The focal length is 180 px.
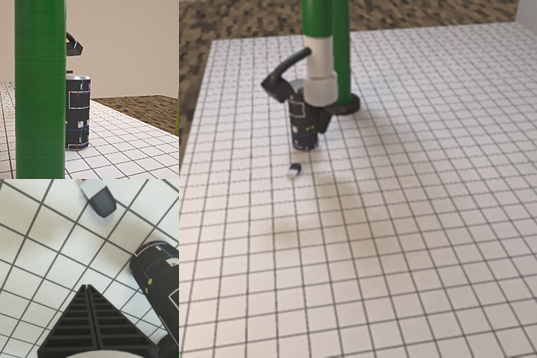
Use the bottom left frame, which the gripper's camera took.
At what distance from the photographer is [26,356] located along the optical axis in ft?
0.89

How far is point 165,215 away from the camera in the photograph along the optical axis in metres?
0.19

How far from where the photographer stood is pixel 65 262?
0.20 meters

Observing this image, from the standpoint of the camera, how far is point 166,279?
145mm

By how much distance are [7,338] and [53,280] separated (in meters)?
0.12

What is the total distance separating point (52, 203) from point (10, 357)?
239mm

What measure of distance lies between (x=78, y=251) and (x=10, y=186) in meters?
0.09

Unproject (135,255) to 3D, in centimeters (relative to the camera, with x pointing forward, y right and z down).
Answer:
(19.5, 4.9, -1.4)

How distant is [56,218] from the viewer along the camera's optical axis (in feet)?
0.57

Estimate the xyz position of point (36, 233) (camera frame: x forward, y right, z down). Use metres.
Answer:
(0.179, -0.054, -0.036)

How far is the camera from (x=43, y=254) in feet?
0.63

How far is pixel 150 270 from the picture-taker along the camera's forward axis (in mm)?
164

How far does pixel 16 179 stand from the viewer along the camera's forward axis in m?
0.15

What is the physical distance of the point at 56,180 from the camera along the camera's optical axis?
0.518 feet

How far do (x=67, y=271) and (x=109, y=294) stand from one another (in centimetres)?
6.3

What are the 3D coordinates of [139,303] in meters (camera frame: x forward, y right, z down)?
(0.244, 0.066, 0.046)

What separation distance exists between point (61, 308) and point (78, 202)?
0.13m
